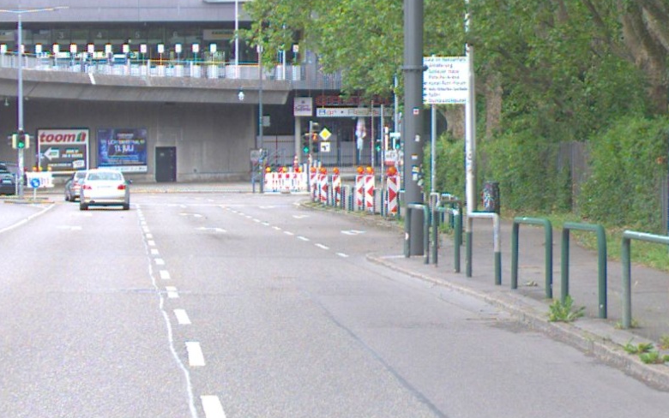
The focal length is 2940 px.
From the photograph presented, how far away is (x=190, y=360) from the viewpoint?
908 inches

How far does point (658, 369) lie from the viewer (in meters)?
22.8

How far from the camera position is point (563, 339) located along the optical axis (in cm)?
2694

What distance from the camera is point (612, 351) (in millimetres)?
25133

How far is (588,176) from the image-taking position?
257 ft

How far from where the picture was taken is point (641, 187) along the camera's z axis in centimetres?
6261

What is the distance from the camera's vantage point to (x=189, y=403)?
1930cm
